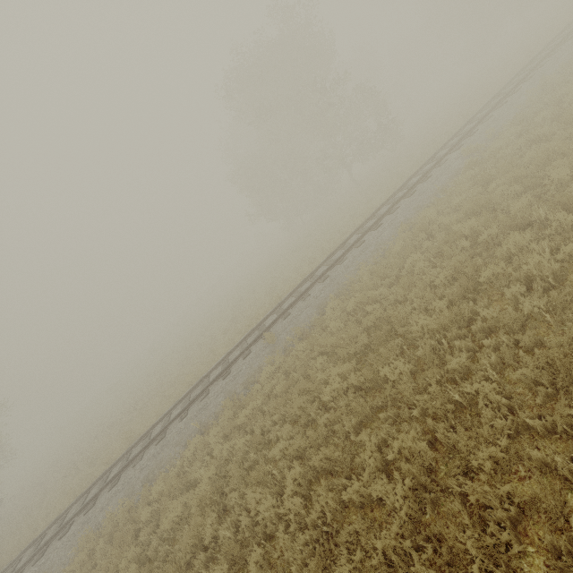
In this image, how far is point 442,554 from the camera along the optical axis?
355cm

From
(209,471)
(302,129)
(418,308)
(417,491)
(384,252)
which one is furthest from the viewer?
(302,129)

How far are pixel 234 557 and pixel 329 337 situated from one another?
5.51 meters

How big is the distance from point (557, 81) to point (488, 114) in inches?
110

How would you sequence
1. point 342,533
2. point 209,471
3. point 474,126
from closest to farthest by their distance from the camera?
point 342,533 → point 209,471 → point 474,126

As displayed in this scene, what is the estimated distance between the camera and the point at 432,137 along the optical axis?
23.3 meters

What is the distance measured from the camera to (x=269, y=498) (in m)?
5.77

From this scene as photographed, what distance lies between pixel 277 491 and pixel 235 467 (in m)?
1.67

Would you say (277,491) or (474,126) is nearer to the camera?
(277,491)

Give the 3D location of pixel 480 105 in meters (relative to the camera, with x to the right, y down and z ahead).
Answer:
(13.90, -13.00, 20.55)

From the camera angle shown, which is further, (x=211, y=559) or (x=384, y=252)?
(x=384, y=252)

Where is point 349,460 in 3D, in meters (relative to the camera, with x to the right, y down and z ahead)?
(1.14, 3.15, 5.18)

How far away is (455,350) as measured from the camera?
5.49 metres

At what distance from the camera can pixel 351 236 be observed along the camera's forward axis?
1548 centimetres

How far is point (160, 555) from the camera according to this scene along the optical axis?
7.03 metres

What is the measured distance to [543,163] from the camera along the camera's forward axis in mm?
8297

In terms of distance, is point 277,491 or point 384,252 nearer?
point 277,491
